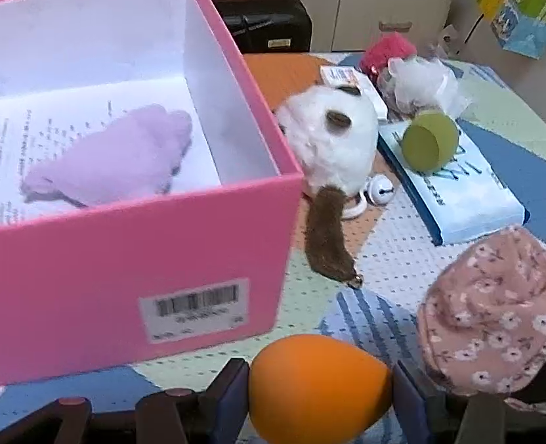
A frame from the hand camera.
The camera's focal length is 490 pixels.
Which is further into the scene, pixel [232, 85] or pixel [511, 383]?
That would be pixel [232, 85].
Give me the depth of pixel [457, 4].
Pixel [457, 4] sits about 1.222 metres away.
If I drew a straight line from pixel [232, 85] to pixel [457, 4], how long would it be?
About 1.222 metres, straight-line.
